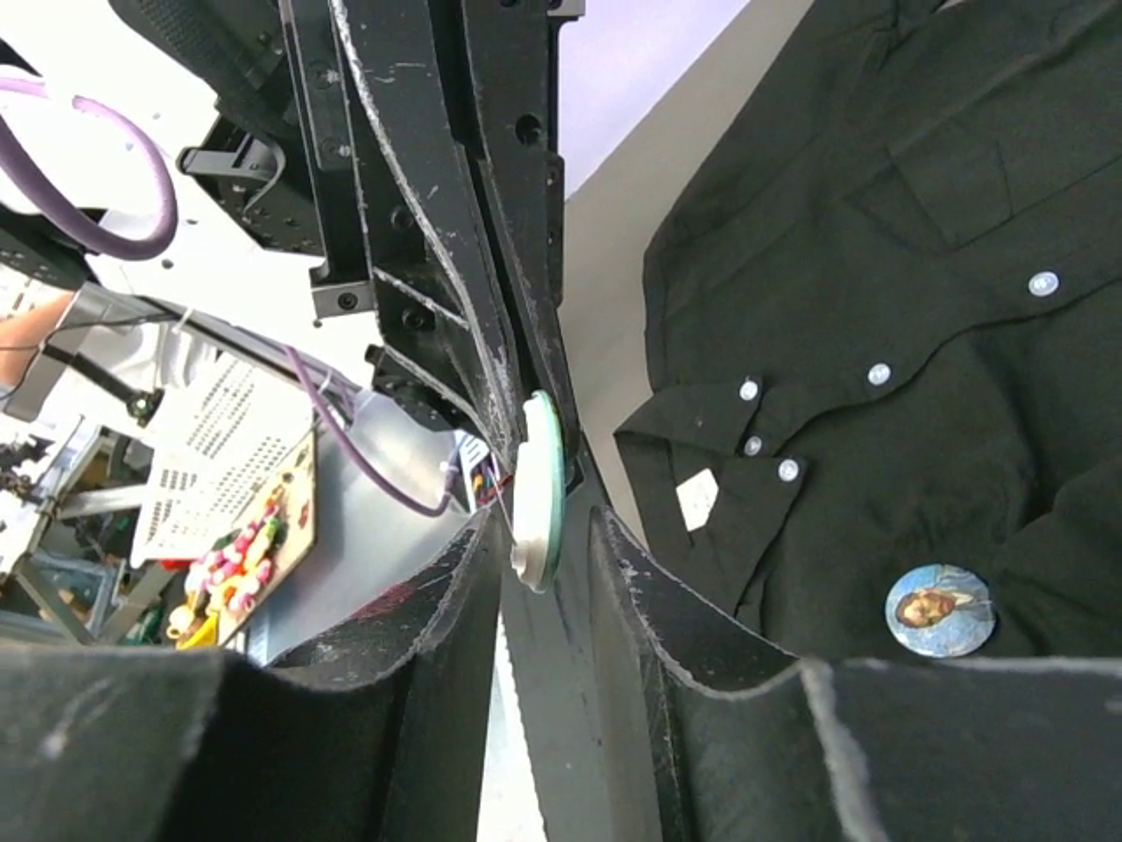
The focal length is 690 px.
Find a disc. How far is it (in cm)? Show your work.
Location: (540, 483)
Edge pixels: (536, 592), (541, 390)
Span in the image = √((541 - 536)² + (592 - 390)²) = 202 px
Actual span ≈ 4.2 cm
Depth = focal length × actual span / span in the image = 690 × 4.2 / 202 = 14.3 cm
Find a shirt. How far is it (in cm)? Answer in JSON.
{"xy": [859, 541], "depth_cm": 33.1}
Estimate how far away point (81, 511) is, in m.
2.757
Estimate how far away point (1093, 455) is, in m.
0.280
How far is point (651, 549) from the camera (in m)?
0.429
